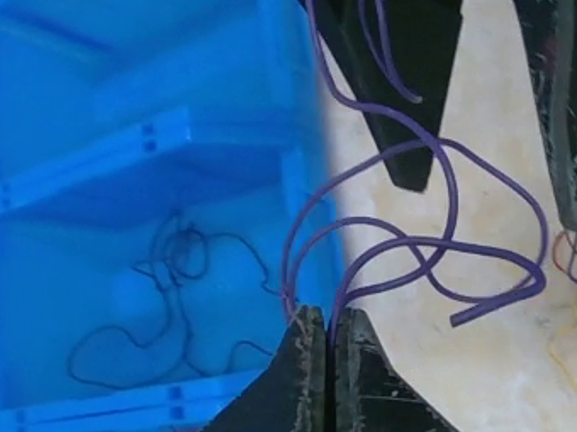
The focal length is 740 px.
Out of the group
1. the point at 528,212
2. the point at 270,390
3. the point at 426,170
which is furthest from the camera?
the point at 528,212

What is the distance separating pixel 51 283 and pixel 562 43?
45.1 cm

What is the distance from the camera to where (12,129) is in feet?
1.81

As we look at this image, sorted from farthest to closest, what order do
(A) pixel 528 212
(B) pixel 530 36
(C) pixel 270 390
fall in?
(A) pixel 528 212 → (B) pixel 530 36 → (C) pixel 270 390

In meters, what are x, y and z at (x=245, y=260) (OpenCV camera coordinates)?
(-0.030, 0.031, 0.519)

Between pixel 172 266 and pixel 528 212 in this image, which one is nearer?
pixel 528 212

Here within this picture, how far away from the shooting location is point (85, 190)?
1.582 feet

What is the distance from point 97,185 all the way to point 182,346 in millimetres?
140

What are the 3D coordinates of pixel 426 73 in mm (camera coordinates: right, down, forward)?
(49, -50, 257)

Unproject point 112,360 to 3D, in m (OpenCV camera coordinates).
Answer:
(-0.130, 0.107, 0.551)

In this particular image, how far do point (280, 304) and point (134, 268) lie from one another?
0.461ft

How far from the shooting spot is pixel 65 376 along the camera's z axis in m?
0.53

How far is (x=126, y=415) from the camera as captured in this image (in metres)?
0.42

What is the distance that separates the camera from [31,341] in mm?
520

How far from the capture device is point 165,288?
0.56 metres

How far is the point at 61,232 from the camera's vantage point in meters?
0.56

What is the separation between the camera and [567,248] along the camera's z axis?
0.40m

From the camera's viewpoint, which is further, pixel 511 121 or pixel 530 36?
pixel 511 121

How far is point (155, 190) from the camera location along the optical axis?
1.639 feet

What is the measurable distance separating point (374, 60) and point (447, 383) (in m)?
0.25

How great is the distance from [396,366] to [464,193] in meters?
0.11

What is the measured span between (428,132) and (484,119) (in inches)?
7.42

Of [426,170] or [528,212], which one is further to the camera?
[528,212]
